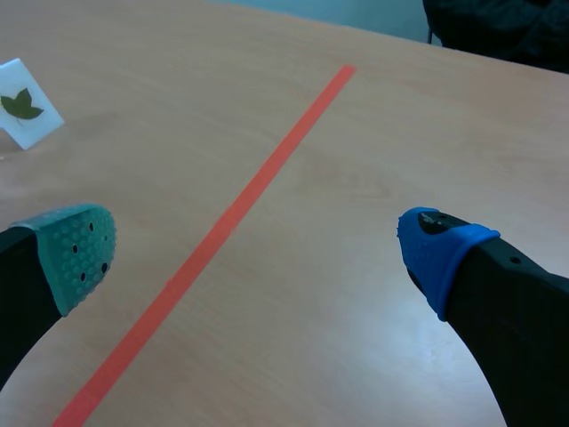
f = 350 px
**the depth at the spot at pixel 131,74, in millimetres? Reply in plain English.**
From where the picture was taken, the spot at pixel 131,74 is about 525 mm away.

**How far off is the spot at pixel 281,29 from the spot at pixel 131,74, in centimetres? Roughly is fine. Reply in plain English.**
As the crow flies, the spot at pixel 131,74 to the spot at pixel 281,29 is 25 cm.

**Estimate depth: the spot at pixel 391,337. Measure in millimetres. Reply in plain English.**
In camera coordinates, the spot at pixel 391,337 has a depth of 278 mm.

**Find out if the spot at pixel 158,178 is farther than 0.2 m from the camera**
Yes

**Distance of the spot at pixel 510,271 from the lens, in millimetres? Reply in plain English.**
Looking through the camera, the spot at pixel 510,271 is about 72 mm away.

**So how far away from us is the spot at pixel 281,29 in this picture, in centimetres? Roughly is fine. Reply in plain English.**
The distance between the lens and the spot at pixel 281,29 is 57 cm.

